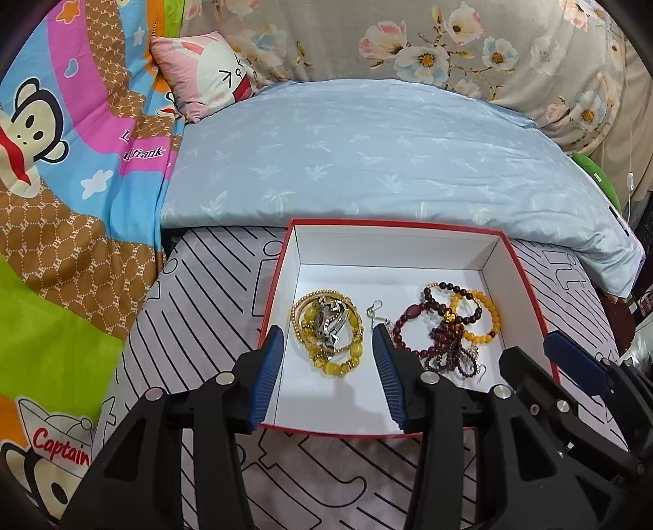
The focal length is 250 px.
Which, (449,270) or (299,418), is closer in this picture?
(299,418)

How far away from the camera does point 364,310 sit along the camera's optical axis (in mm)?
243

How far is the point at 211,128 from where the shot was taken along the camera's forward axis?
524 mm

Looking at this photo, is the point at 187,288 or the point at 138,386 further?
the point at 187,288

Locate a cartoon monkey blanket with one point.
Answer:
(61, 143)

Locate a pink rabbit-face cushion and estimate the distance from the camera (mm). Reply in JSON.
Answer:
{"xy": [208, 73], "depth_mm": 540}

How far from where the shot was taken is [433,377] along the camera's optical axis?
73 mm

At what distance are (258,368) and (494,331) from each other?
23.9cm

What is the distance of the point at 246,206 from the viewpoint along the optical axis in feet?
0.986

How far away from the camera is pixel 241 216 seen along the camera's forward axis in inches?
11.86

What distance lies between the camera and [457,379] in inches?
7.43

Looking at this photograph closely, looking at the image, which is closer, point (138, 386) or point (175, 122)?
point (138, 386)

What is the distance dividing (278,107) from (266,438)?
28.74 inches

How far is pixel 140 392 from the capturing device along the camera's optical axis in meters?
0.174

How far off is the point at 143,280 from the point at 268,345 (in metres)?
0.292

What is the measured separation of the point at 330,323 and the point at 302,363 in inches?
1.75

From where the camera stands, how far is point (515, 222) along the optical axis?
0.282m

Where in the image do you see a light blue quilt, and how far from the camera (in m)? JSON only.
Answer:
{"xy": [367, 163], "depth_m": 0.365}

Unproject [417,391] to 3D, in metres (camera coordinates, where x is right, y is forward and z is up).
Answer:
(0.030, 0.072, -0.042)

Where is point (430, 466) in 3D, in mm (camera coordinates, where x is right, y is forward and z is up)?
(24, 40, -47)
